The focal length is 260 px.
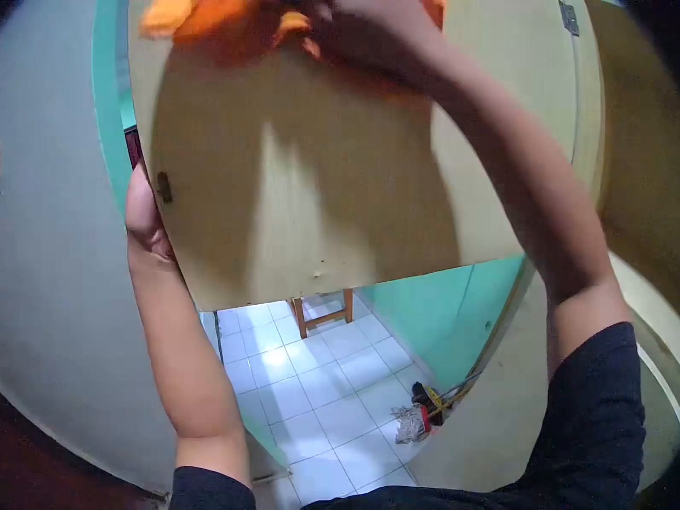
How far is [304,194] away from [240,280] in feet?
0.344

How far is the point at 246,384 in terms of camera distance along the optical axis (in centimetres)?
160.1

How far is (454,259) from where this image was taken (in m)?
0.297

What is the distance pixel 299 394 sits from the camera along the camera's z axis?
1.543 metres

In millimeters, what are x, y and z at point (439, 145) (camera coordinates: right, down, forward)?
(97, -106, 222)

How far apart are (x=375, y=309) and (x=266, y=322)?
0.960m

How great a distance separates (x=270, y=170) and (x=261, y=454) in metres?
1.009

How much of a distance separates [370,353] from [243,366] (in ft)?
3.177

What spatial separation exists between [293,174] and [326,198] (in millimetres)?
36

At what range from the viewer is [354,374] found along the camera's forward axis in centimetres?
165.1

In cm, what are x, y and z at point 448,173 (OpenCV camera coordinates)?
(11.1, -8.3, 24.0)

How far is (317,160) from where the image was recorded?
199mm

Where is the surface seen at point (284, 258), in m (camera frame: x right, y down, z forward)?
(-0.052, 0.003, 0.240)

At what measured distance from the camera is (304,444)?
123.1 cm

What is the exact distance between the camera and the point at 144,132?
146 mm

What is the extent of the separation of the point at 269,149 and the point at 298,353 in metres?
1.907

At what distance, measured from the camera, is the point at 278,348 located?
193.0cm

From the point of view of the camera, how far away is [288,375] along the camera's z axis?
1.666 metres
